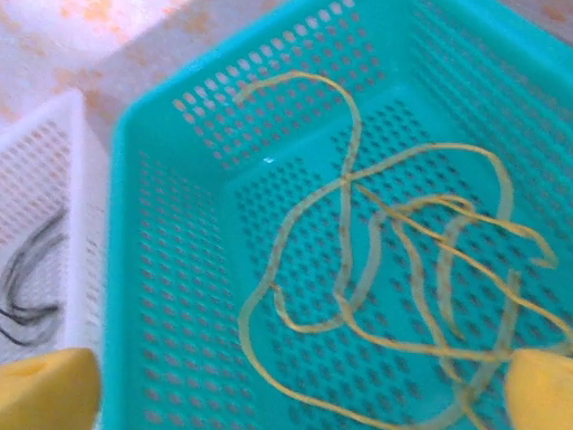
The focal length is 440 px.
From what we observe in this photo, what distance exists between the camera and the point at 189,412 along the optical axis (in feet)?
0.750

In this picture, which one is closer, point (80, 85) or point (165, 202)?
point (165, 202)

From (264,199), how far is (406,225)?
12.9 cm

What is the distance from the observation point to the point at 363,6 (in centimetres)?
33.1

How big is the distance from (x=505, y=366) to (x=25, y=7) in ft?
1.562

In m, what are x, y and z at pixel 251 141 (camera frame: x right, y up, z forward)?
(-0.030, 0.065, 0.387)

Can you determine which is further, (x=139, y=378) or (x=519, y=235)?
(x=519, y=235)

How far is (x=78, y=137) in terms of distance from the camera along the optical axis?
37.1 centimetres

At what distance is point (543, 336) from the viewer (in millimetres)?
225

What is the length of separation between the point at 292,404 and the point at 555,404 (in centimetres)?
21.4

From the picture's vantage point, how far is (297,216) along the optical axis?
347 mm

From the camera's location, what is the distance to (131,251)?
0.268 meters

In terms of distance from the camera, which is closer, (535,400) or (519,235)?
(535,400)

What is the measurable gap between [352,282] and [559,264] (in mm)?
123

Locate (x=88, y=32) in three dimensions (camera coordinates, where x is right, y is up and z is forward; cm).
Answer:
(-19.3, 17.9, 42.8)

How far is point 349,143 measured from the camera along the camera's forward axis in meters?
0.367

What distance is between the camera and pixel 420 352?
0.815ft
